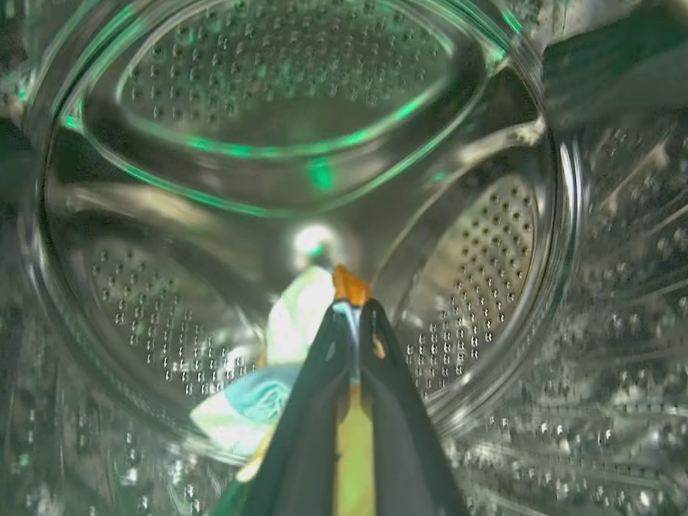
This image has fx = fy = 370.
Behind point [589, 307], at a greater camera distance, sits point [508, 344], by 50 millimeters.
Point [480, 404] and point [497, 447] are 41 millimeters apart.
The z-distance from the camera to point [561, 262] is 324 millimeters.
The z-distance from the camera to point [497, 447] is 348 millimeters.
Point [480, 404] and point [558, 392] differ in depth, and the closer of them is point [558, 392].
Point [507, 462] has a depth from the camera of 331 millimeters.
